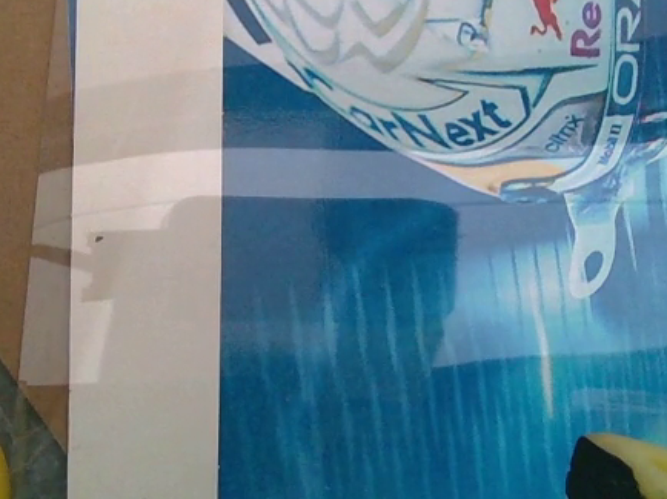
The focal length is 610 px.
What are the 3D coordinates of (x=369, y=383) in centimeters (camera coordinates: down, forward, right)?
(2.7, 12.4, 0.7)

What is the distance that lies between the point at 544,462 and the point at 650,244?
0.068 metres

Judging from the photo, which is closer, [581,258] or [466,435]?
[466,435]

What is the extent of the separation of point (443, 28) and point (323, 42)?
3.1 centimetres

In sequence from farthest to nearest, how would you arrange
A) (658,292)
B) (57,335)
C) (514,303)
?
(658,292)
(514,303)
(57,335)

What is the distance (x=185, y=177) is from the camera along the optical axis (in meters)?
0.105

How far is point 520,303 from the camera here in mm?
146

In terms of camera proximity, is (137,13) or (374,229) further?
(374,229)

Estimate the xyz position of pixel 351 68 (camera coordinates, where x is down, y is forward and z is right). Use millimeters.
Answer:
(-37, 123, 3)

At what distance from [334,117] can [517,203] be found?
5.2 centimetres

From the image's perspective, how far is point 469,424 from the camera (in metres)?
0.138

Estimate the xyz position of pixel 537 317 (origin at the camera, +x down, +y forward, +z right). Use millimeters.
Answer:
(16, 149, 49)

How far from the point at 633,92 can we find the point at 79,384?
6.16 inches

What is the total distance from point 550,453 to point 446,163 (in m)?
0.076

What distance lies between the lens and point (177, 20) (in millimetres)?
104

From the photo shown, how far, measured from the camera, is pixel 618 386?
6.48 inches

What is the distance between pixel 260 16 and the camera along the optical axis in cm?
11.2

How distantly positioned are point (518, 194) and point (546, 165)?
12 mm

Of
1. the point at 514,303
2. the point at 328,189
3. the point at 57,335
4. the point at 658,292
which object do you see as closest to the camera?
the point at 57,335

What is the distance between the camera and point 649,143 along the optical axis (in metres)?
0.172

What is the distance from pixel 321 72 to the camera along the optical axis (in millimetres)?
119

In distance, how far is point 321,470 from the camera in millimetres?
118
